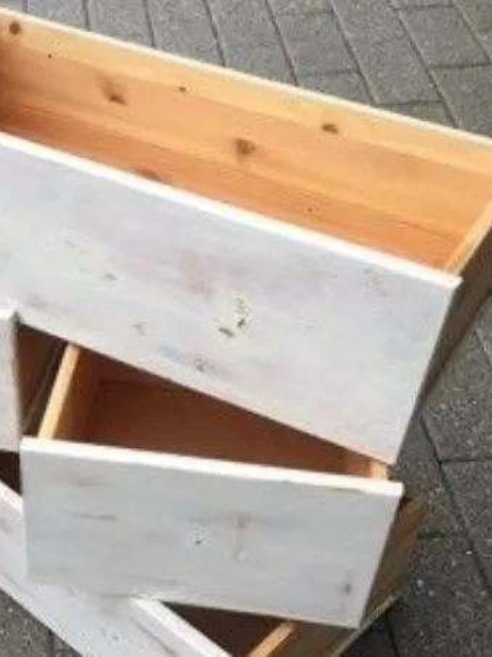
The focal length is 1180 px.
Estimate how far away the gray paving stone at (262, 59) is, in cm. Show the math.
Opposite edges: (224, 55), (289, 69)
Real span ≈ 13.5 cm
Apparent span = √((289 − 224)² + (69 − 55)²) = 66 px
Distance = focal length × real span ÷ apparent span = 1180 × 13.5 ÷ 66 = 241.4 cm
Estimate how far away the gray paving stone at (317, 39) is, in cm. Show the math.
Opposite edges: (271, 4), (352, 69)
Real span ≈ 21.6 cm
Apparent span = √((352 − 271)² + (69 − 4)²) = 104 px
Distance = focal length × real span ÷ apparent span = 1180 × 21.6 ÷ 104 = 245.1 cm
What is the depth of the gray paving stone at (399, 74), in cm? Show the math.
Opposite edges: (352, 44), (435, 98)
Real span ≈ 19.7 cm
Apparent span = √((435 − 352)² + (98 − 44)²) = 99 px
Distance = focal length × real span ÷ apparent span = 1180 × 19.7 ÷ 99 = 234.8 cm
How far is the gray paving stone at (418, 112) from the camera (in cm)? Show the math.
Opposite edges: (384, 105), (451, 121)
Real span ≈ 13.1 cm
Apparent span = √((451 − 384)² + (121 − 105)²) = 69 px
Distance = focal length × real span ÷ apparent span = 1180 × 13.1 ÷ 69 = 224.0 cm
